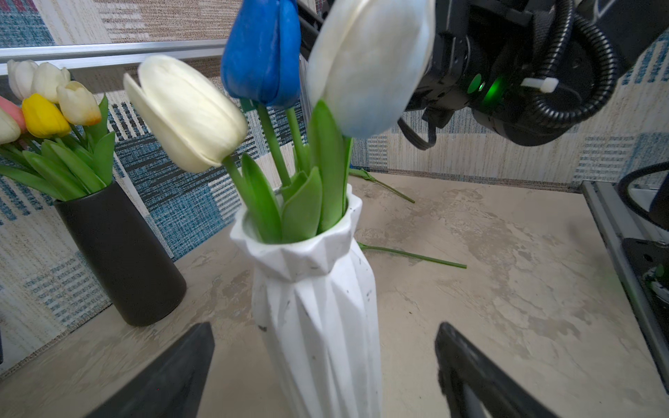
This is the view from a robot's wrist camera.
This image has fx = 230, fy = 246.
**Question:** If the black vase at (140, 277) is pushed straight away from the white vase at (314, 286), which way does the black vase at (140, 277) slide in the image, right or left? Answer in JSON.
**Answer:** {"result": "left"}

**Question:** If the robot clears objects from right to left in the image, which does it pick first, the white vase at (314, 286) or the black vase at (140, 277)? Answer in JSON.
**Answer:** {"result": "the white vase"}

